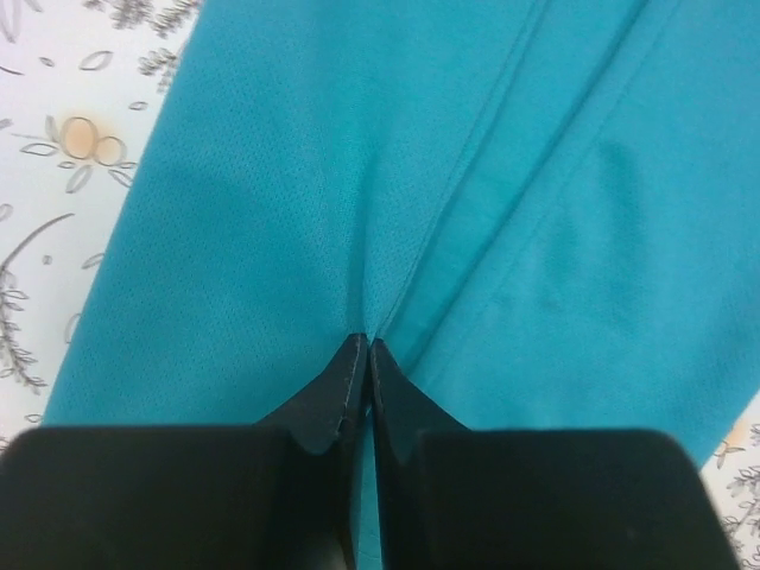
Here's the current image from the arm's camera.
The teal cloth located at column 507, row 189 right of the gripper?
yes
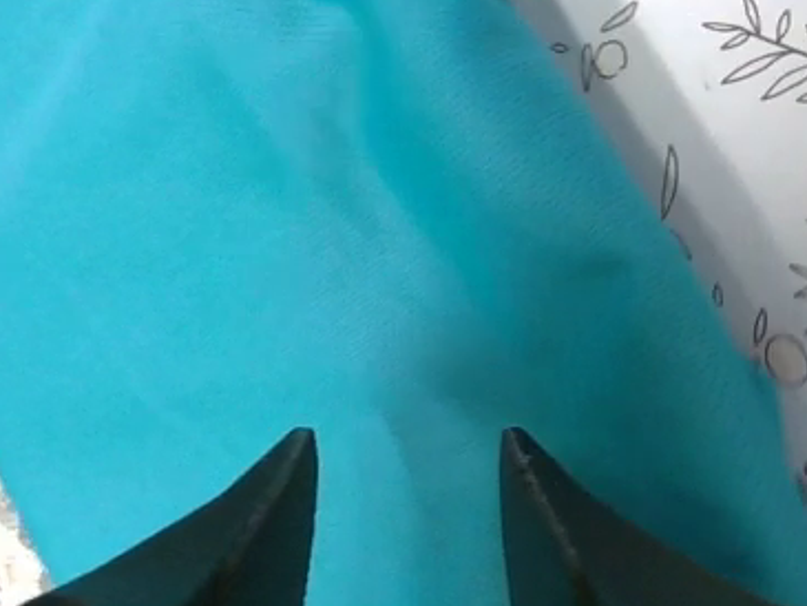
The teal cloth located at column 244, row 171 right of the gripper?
no
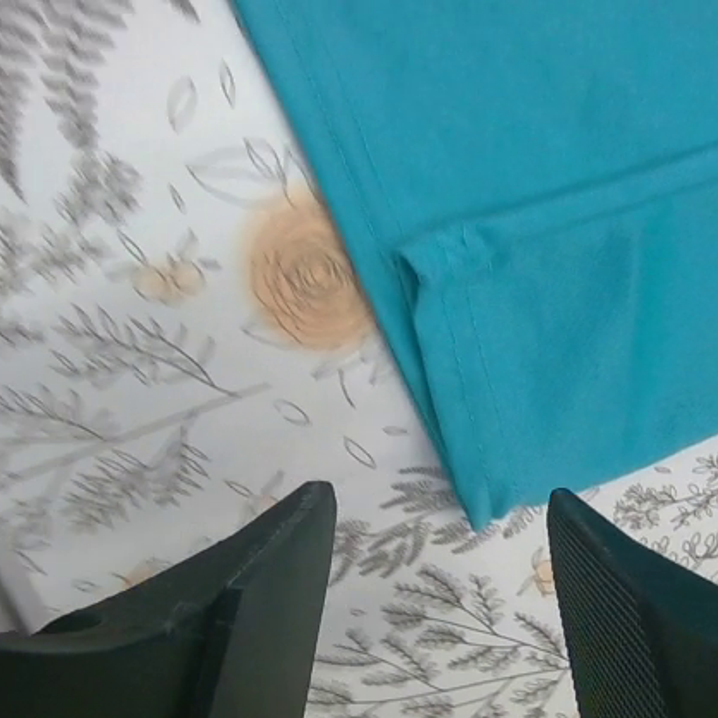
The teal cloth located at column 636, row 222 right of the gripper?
yes
